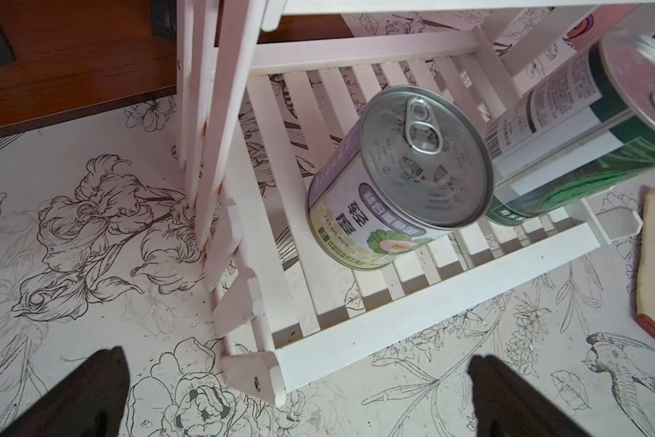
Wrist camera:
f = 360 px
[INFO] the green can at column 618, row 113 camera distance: 18.3 centimetres
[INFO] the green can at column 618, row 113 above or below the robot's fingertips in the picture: above
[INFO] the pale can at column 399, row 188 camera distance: 16.7 centimetres
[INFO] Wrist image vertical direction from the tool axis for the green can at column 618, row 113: up
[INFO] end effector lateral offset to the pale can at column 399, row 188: right: 4.6 centimetres
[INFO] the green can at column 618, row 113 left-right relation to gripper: right
